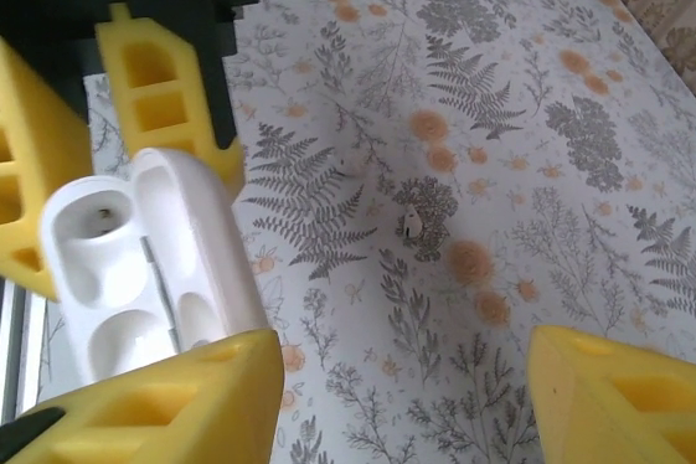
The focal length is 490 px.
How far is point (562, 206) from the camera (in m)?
0.47
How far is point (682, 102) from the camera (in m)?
0.61
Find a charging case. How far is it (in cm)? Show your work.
Location: (144, 253)
Opposite edges: (56, 285), (237, 228)
Size in the image = sqrt((237 - 56)^2 + (285 - 228)^2) = 190 px
True size ≈ 3.9 cm
Depth = focal length * true size / size in the image = 490 * 3.9 / 190 = 10.1 cm
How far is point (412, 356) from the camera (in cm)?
35.7
